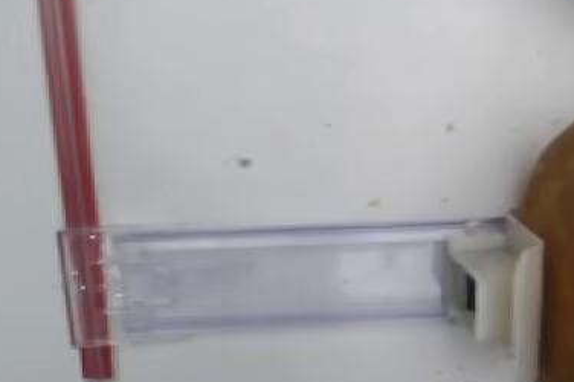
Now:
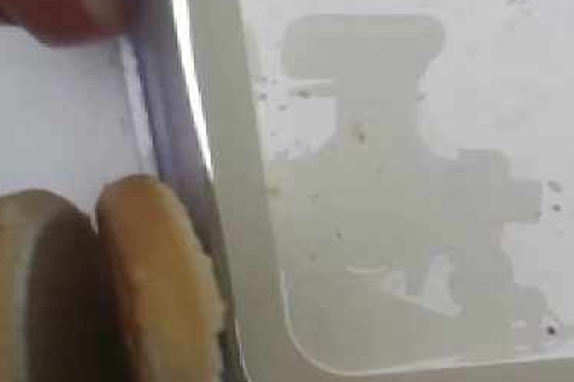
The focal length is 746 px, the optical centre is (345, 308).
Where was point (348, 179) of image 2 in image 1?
out of view
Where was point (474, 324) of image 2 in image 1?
out of view
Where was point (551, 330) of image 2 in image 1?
out of view
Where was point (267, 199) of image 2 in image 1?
out of view
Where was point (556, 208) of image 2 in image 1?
out of view
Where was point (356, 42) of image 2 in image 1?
out of view
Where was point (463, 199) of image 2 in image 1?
out of view
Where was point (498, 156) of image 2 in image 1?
out of view
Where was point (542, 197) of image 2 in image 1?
out of view
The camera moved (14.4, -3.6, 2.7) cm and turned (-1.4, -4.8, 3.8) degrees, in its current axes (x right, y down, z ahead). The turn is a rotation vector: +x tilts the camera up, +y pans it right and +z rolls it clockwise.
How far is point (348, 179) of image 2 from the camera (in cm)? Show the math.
Match in image 1: out of view, so can't triangulate
Depth ≈ 19.4 cm
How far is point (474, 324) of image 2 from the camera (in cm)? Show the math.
Match in image 1: out of view, so can't triangulate
Depth ≈ 20.5 cm
